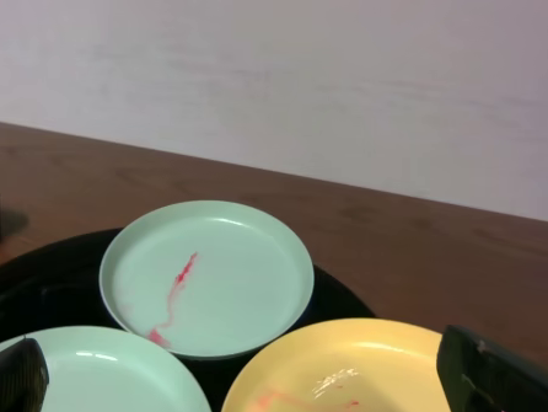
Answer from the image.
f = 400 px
teleop here, will the pale mint-green plate located at 207,266 fit between the pads at 4 inches open? Return a boolean.
False
Depth estimate for the pale mint-green plate located at 207,266, please. [inches]
14.5 inches.
